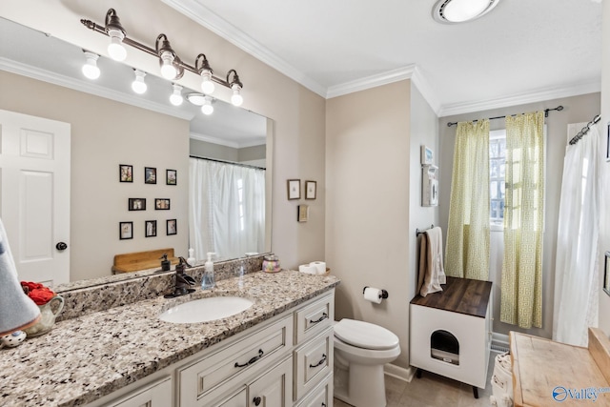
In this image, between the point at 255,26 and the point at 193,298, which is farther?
the point at 255,26

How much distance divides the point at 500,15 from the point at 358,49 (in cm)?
84

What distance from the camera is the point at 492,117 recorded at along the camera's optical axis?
2957 millimetres

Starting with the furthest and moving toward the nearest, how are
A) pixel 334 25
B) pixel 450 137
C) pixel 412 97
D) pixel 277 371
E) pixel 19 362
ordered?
pixel 450 137, pixel 412 97, pixel 334 25, pixel 277 371, pixel 19 362

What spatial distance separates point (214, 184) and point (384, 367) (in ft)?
6.60

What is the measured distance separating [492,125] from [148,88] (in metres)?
3.15

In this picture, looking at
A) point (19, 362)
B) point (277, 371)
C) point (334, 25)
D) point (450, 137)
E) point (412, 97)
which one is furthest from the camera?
point (450, 137)

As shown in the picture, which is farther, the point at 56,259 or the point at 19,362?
the point at 56,259

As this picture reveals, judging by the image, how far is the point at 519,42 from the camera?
1.89 m

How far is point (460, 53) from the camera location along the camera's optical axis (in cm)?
205

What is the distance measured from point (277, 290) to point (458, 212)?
2398mm

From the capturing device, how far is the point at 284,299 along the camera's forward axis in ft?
4.44

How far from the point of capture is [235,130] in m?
1.89

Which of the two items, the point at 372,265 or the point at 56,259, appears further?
the point at 372,265

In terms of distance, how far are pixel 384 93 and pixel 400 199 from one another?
90cm

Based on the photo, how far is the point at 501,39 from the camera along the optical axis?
186 cm

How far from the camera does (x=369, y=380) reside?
1.95 metres

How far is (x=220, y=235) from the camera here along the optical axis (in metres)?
1.77

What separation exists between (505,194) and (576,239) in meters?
0.77

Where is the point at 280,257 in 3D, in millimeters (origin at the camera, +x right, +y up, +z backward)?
(-186, -417, -2174)

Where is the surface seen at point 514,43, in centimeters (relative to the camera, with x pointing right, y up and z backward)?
(141, 108, -190)

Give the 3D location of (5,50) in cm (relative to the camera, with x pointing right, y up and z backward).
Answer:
(-107, 55, -101)

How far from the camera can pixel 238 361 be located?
1088 millimetres
